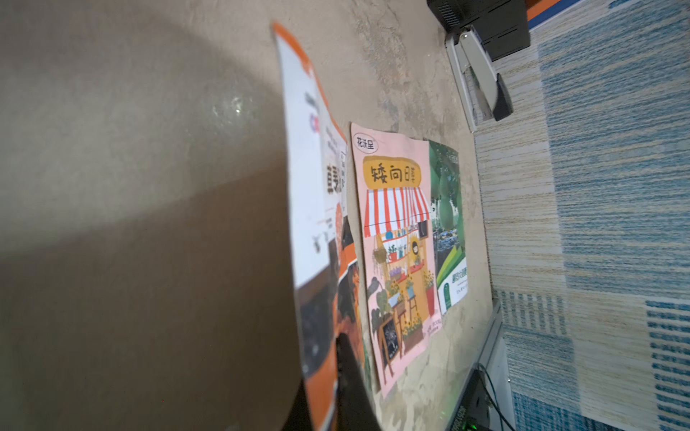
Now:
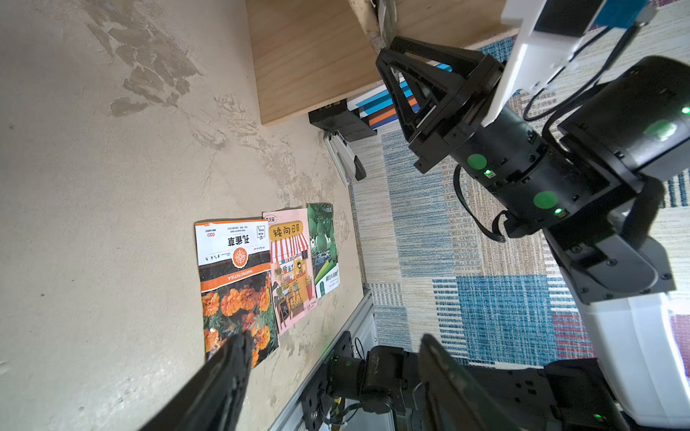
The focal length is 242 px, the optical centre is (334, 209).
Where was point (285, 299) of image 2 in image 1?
[392, 315]
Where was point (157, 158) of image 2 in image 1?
out of view
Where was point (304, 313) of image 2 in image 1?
[424, 345]
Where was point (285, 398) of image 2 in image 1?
out of view
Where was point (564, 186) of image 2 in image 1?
moved
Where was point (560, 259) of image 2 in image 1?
moved
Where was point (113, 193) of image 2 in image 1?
out of view
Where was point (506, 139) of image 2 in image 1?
moved
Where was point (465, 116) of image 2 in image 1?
moved
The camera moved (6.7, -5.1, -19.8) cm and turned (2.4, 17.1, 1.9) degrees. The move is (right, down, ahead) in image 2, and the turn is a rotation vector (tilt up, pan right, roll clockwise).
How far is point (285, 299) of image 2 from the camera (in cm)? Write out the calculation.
In image 1: (392, 315)
Lens distortion: small
Corrected for the turn = (392, 315) rotated by (-2.4, -17.1, -1.9) degrees = (323, 323)
Shift in x = 323 - 285 = 38 px
Pixels from centre = 323 - 334 = -11 px
Depth = (focal length × move right - pixels from centre × move ahead) / shift = (242 × 6.7 - (-11) × (-19.8)) / 38 = (1621.4 - 217.8) / 38 = 1403.6 / 38 = 36.9 cm
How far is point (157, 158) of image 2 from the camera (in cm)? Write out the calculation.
In image 1: out of view, so can't triangulate
Depth by eye ≈ 23.6 cm
